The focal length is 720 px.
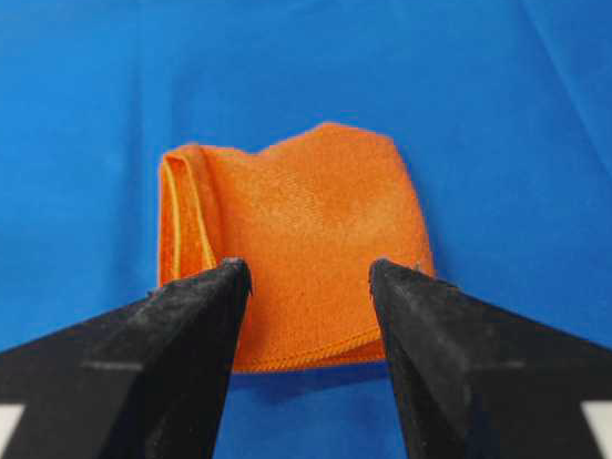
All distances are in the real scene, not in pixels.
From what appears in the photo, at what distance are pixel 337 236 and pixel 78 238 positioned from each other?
5.84 inches

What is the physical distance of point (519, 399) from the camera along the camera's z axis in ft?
0.254

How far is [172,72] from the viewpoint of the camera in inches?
19.48

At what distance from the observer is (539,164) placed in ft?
1.392

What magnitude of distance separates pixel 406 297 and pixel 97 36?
46.2 cm

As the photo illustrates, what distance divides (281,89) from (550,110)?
173 millimetres

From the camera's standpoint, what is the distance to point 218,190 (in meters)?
0.397

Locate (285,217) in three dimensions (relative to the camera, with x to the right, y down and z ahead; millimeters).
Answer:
(-11, -6, 391)

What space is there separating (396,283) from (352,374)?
225 mm

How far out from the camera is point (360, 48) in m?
0.500

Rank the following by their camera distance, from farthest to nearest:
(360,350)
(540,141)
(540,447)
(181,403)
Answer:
(540,141), (360,350), (181,403), (540,447)

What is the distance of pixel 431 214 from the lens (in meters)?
0.406

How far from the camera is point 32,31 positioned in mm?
534

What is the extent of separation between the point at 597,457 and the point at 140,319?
2.55 inches

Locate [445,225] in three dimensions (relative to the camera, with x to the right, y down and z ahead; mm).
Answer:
(77, -2, 400)

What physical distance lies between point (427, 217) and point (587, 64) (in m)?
0.173

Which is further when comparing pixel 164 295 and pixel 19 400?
pixel 164 295

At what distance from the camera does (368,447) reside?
32.5 centimetres

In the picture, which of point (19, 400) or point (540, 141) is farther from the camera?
point (540, 141)

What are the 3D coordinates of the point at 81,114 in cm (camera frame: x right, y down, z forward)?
(-14.7, -7.5, 47.5)

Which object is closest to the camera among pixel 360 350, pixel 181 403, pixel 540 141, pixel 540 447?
pixel 540 447

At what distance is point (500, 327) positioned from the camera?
0.327 ft
